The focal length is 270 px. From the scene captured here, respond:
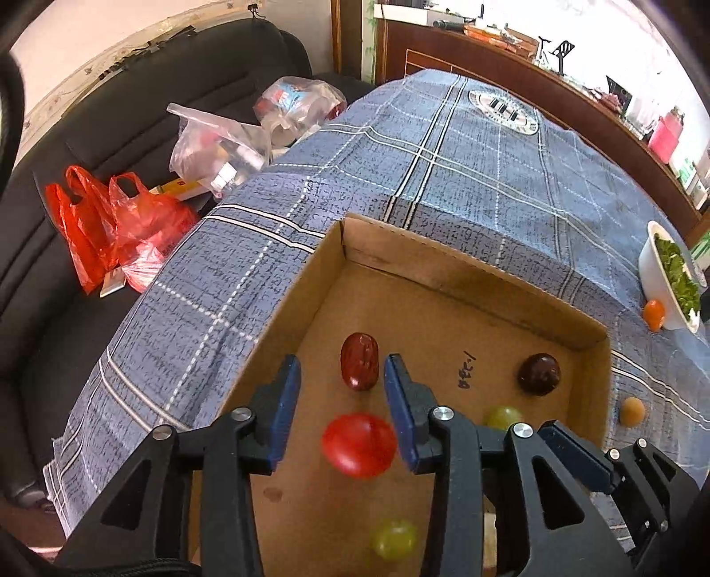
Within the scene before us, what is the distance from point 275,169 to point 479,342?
220 mm

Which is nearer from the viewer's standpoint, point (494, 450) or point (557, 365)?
point (494, 450)

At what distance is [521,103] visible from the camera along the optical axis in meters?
0.33

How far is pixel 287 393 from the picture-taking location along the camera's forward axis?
0.302 feet

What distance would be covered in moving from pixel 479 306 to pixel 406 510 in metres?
0.13

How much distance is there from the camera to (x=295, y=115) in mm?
625

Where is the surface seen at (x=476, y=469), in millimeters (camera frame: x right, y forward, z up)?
(34, 52, -45)

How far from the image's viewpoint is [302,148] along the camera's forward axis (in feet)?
0.81

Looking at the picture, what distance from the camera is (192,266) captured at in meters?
0.18

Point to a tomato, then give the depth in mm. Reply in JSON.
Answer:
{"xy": [359, 445], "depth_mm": 105}

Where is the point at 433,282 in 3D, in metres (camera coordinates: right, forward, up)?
(0.059, 0.167, 0.005)

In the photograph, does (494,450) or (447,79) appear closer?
(494,450)

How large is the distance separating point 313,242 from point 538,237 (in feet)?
0.65

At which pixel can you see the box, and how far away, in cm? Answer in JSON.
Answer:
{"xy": [487, 284], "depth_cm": 14.7}

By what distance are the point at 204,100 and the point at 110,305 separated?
0.68 meters

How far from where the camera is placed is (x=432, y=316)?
6.42 inches

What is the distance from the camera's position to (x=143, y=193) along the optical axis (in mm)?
468

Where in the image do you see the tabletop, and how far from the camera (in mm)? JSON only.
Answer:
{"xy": [443, 176], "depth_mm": 227}

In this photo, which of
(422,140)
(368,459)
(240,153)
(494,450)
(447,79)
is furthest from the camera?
(240,153)

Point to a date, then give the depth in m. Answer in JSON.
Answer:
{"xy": [359, 362], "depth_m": 0.136}

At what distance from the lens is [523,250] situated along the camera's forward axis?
169mm
